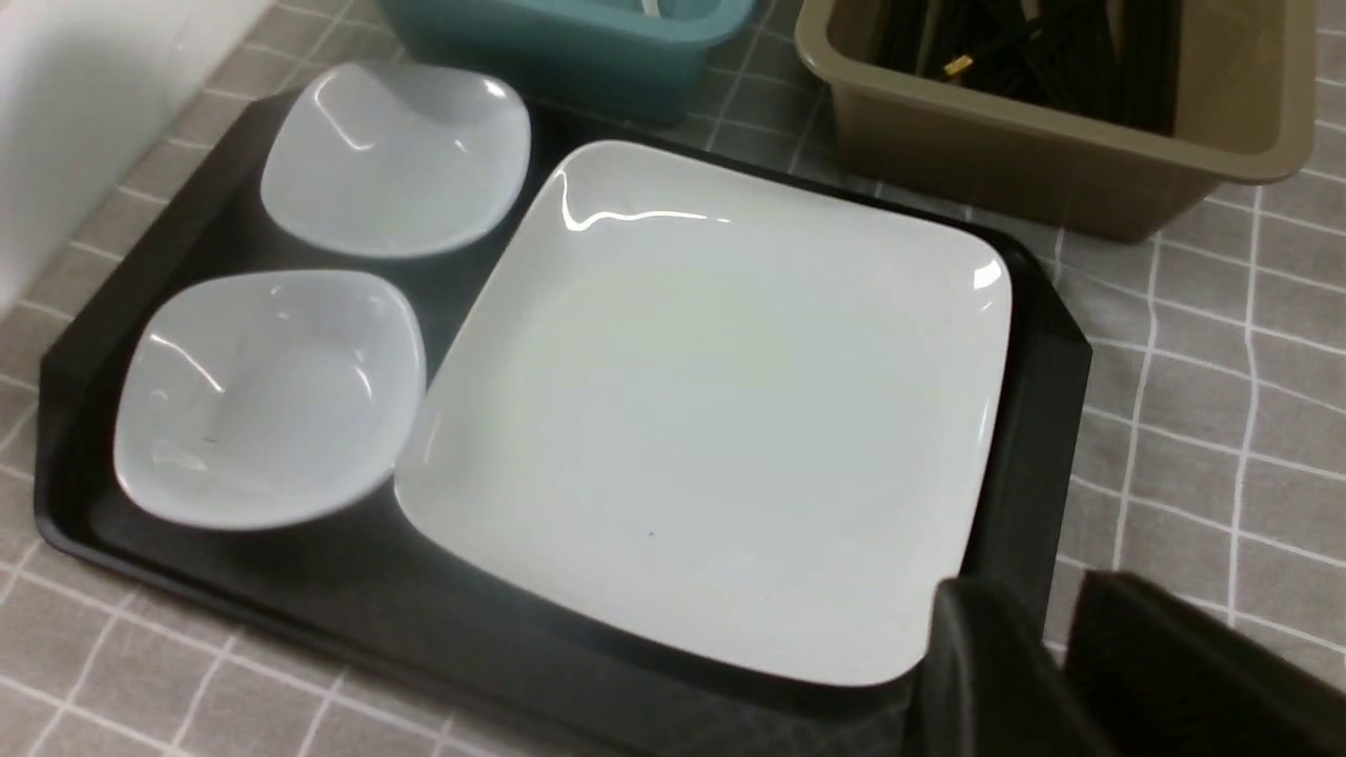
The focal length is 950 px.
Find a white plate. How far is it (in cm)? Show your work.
Pixel: (698, 445)
Edges: (454, 343), (980, 482)
Span in pixels = √((980 − 454)² + (482 − 343)²) = 544 px
Actual span ≈ 24.2 cm
Distance from the camera = focal length × actual span ÷ span in pixels = 950 × 24.2 ÷ 544 = 42.3 cm
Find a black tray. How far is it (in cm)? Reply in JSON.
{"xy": [343, 581], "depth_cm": 39.5}
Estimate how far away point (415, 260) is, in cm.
45.0
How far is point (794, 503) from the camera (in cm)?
41.3
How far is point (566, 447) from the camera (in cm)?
42.5
